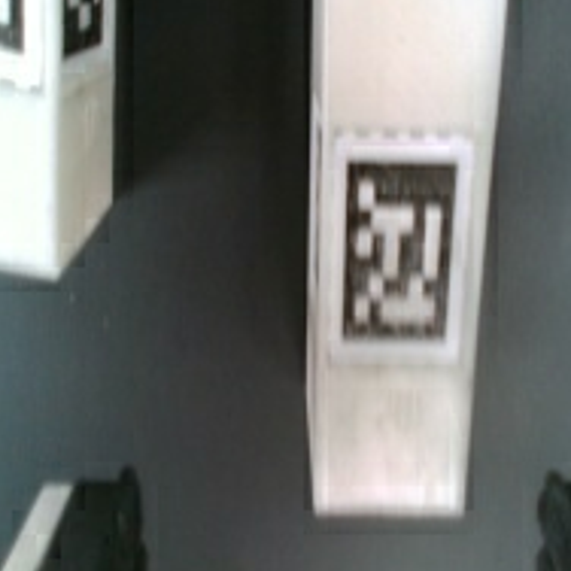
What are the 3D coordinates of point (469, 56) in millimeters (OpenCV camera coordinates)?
(31, -22, 79)

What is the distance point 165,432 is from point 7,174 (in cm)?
5.6

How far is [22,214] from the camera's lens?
0.08 meters

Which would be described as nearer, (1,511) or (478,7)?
(478,7)

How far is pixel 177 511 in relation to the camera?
0.13 metres

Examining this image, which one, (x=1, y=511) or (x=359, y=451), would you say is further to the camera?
(x=1, y=511)

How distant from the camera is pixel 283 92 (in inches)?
4.31

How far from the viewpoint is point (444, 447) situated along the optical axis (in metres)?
0.09

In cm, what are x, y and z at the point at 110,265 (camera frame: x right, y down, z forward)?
(-4.2, -0.3, 11.7)

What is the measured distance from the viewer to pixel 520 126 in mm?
112

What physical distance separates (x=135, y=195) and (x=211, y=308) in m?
0.02

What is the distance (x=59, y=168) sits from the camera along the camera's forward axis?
3.32 inches

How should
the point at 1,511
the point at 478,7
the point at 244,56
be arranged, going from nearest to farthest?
1. the point at 478,7
2. the point at 244,56
3. the point at 1,511

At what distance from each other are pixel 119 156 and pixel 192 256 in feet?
0.07

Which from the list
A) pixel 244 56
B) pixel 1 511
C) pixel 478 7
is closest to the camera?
pixel 478 7

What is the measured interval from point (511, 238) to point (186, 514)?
0.09 meters

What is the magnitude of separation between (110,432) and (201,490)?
0.96 inches

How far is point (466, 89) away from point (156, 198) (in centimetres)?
7.0

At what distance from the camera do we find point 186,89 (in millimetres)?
109

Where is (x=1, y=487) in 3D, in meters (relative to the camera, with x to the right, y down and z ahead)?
(-0.072, 0.029, 0.127)

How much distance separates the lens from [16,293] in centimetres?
11.8

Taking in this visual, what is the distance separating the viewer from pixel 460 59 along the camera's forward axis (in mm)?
79

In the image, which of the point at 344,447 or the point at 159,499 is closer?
the point at 344,447
